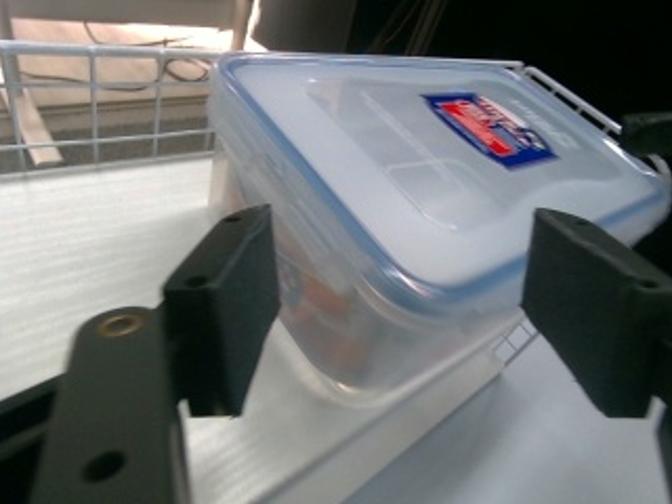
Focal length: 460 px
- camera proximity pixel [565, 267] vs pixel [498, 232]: Pixel [565, 267].
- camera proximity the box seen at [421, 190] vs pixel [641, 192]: The box seen at [421, 190].
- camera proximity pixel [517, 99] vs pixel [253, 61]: Pixel [253, 61].
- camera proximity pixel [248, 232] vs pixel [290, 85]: Pixel [248, 232].
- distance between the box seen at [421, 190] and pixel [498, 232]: 2.9 cm.
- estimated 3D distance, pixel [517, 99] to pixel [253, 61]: 14.2 cm.
